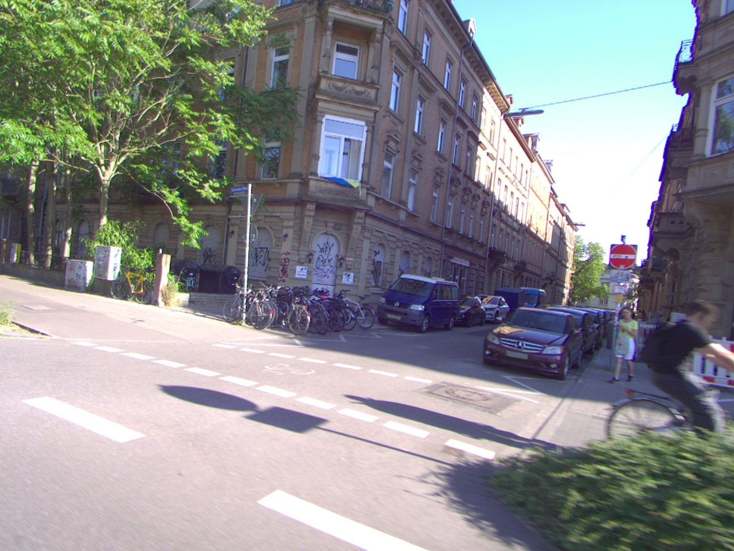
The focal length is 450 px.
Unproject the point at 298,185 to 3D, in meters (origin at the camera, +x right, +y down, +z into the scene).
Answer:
(-2.81, -3.55, 18.51)

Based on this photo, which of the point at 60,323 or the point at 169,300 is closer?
the point at 60,323

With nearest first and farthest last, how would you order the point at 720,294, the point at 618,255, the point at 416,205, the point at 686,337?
the point at 686,337, the point at 618,255, the point at 720,294, the point at 416,205

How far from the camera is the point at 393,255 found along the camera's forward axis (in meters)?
22.0

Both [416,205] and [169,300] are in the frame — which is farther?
[416,205]

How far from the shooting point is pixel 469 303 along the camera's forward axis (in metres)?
22.3

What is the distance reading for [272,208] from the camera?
19111 millimetres

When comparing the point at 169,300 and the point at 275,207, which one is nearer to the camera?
the point at 169,300

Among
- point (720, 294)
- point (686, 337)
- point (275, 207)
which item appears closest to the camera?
point (686, 337)

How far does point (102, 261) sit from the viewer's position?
14.2 metres

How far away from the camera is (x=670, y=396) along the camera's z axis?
453 centimetres

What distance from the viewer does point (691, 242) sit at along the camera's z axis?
18436mm

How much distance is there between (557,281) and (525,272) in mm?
28455

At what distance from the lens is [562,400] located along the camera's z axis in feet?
25.8

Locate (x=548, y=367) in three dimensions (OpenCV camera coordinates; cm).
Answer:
(376, 183, 951)

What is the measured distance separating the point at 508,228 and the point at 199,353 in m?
38.3

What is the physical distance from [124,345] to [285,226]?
11107mm

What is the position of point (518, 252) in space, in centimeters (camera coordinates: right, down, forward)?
(1561, -224, 4761)

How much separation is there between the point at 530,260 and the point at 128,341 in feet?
164

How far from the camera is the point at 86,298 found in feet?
45.4

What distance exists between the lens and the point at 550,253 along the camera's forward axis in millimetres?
63977

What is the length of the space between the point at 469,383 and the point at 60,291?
1463cm

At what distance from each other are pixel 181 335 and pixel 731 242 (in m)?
14.7
